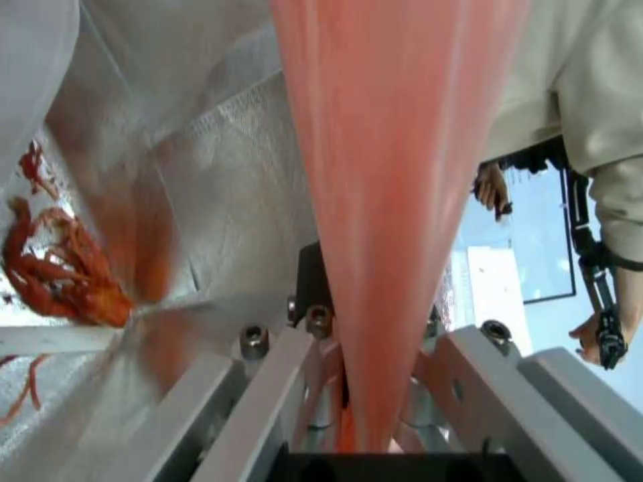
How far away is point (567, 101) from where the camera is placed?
620mm

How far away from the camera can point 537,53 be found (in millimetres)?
625

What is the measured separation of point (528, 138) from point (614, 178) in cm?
15.4

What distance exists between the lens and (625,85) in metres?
0.573

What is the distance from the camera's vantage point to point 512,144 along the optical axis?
2.259 ft

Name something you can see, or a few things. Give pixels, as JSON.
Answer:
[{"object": "red drink cup", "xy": [389, 201]}]

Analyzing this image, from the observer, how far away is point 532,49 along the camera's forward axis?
0.625 m

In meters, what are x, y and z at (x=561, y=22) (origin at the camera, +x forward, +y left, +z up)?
(0.615, -0.458, 0.319)

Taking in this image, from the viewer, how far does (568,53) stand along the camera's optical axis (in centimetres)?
61.0

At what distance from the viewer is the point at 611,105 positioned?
1.909 ft

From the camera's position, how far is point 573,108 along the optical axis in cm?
61.5

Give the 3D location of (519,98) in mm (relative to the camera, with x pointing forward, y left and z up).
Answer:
(653, -400, 221)

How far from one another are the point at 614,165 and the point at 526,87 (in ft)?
0.620
